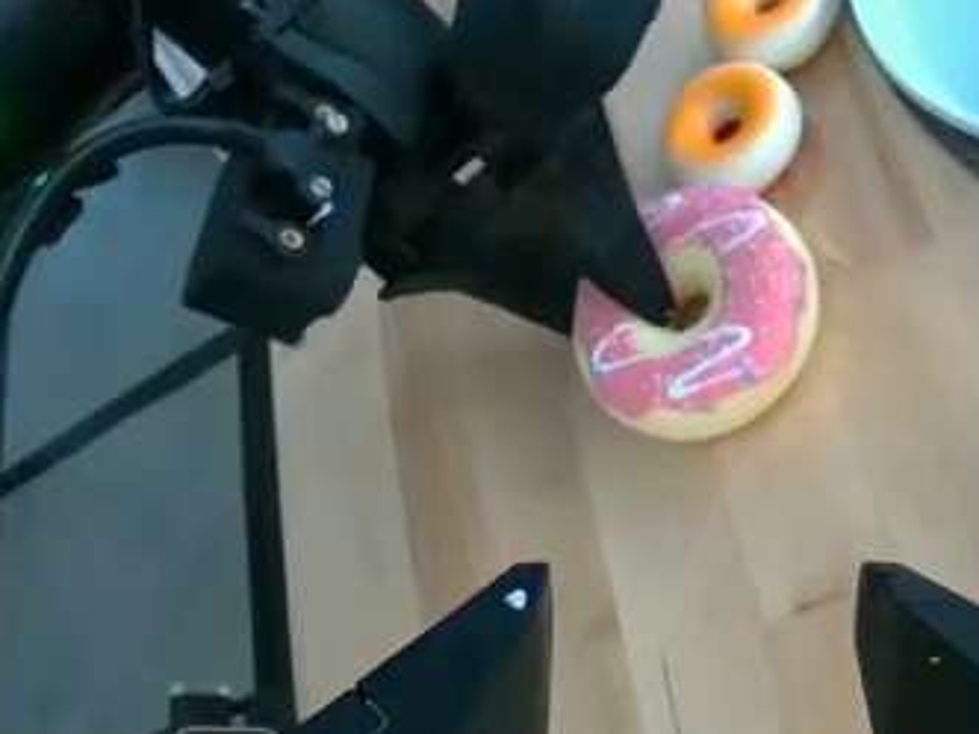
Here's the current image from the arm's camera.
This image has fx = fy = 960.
1. From the tips of the fingers, how far forward along the approach axis is the orange donut seen at (732, 134) (inches)?
9.5 inches.
2. The orange donut seen at (732, 134) relative to the end effector axis, up/down, as seen from the wrist camera (inches)?
Up 1.7 inches.
3. Would lining up on the orange donut seen at (732, 134) mean heading right? Return a boolean.
True
